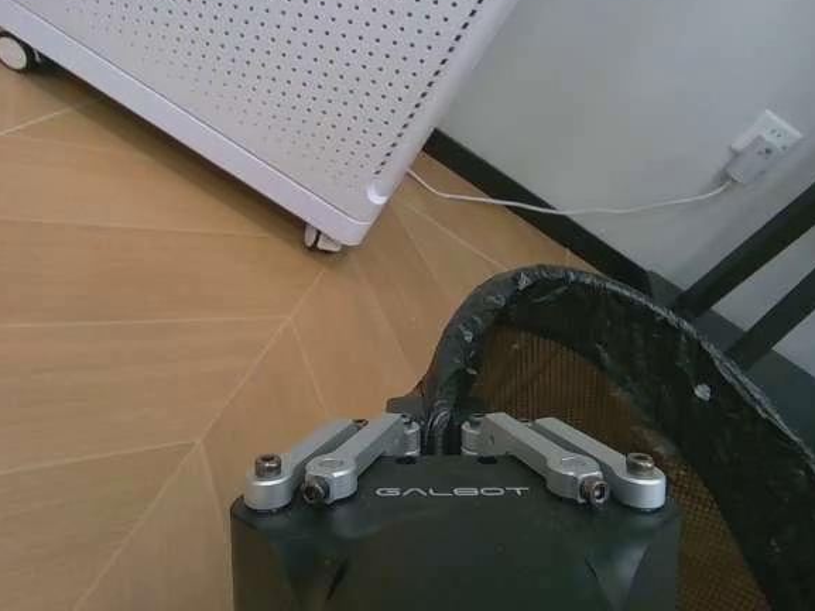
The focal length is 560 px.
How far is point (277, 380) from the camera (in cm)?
61.3
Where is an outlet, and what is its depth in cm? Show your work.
Position in the image: (769, 138)
Edge pixels: (745, 132), (774, 163)
Apparent size = √((774 − 745)² + (163 − 132)²) = 42 px
Actual size ≈ 7.6 cm
Distance = focal length × actual size ÷ apparent size = 560 × 7.6 ÷ 42 = 101.3 cm
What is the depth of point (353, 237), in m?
0.735
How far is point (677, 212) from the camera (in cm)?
113.1
